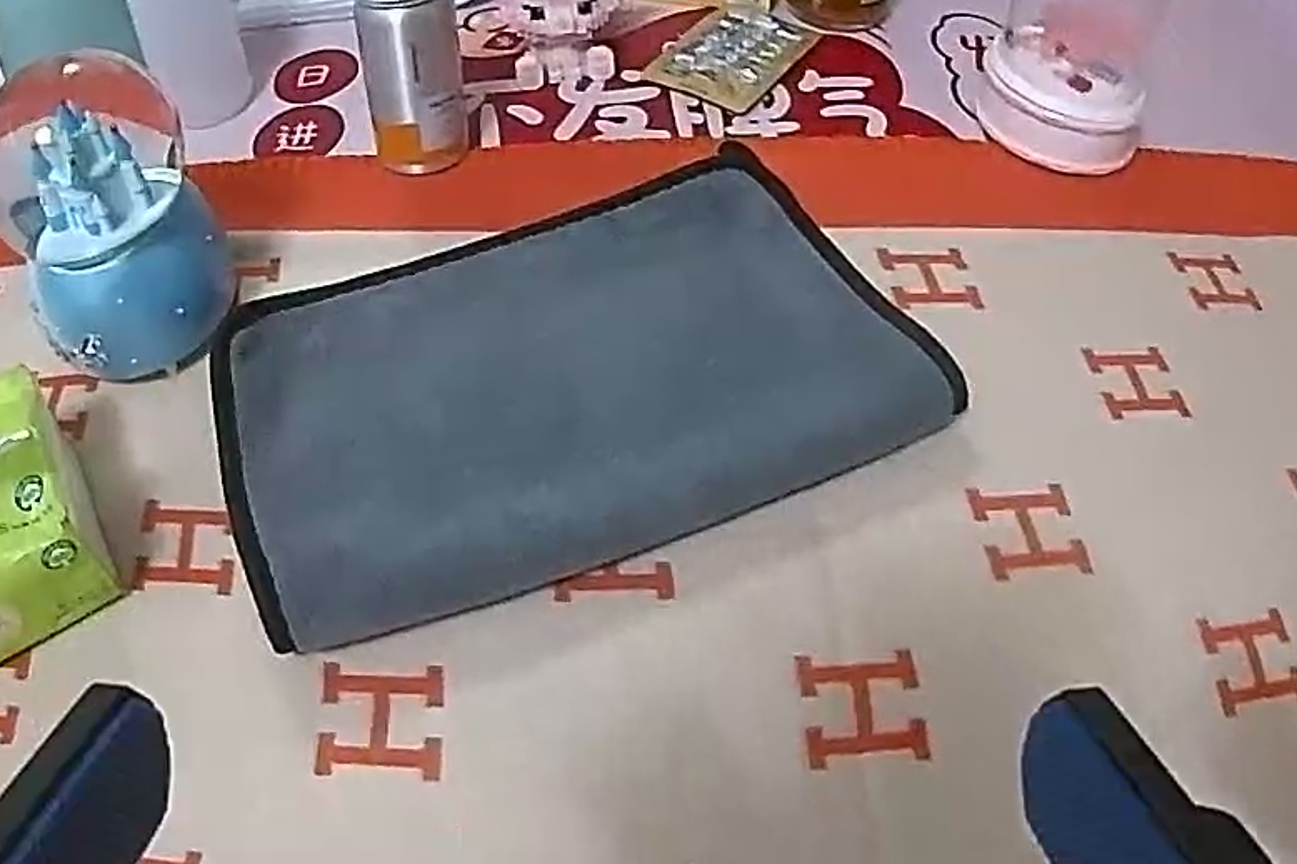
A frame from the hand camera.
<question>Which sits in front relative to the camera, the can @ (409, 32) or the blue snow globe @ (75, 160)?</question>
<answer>the blue snow globe</answer>
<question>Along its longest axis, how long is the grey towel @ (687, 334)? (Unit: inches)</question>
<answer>11.7 in</answer>
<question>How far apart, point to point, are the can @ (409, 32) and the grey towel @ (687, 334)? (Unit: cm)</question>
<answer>21.2 cm</answer>
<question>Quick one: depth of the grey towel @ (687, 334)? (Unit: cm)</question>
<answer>45.2 cm</answer>
